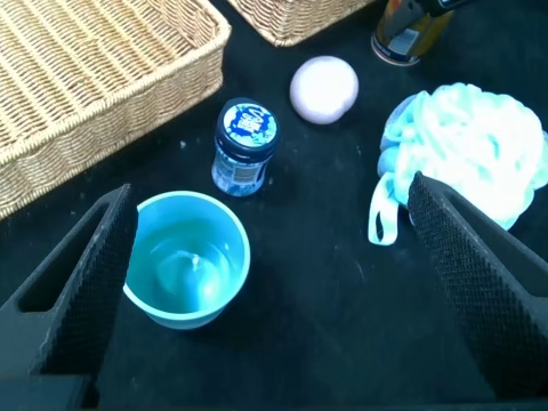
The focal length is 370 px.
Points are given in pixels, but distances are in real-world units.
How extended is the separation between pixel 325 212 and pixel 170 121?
0.574 feet

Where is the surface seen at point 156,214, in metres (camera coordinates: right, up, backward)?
(-0.077, -0.006, -0.236)

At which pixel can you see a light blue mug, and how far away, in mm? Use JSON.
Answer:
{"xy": [186, 257], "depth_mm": 297}

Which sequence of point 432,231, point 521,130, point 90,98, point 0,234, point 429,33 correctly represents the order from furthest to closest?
point 429,33
point 90,98
point 521,130
point 0,234
point 432,231

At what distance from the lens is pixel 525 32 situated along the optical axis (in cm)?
52.4

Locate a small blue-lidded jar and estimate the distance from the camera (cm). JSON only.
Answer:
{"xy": [244, 145], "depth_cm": 27.1}

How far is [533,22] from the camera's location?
0.537 m

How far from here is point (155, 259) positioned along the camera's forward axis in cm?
28.7

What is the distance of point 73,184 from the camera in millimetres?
311

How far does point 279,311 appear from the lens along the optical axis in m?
0.302

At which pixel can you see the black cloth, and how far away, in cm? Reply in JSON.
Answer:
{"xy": [319, 331], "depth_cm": 30.2}

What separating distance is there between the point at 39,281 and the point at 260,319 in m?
0.236

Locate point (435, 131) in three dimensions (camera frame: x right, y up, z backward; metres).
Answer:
(0.129, 0.059, -0.307)

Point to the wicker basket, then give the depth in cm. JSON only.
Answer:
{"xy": [21, 126], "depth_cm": 31.4}

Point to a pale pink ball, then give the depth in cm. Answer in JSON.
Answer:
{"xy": [324, 88], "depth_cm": 36.0}

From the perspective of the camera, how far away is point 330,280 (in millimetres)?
323

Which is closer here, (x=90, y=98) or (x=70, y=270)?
(x=70, y=270)

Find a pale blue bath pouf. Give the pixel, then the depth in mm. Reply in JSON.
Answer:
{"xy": [467, 154], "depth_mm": 302}

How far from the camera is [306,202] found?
0.350 m

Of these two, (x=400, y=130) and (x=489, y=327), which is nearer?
(x=489, y=327)

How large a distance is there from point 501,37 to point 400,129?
30.6 centimetres

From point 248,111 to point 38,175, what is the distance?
6.93 inches

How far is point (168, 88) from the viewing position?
0.319m
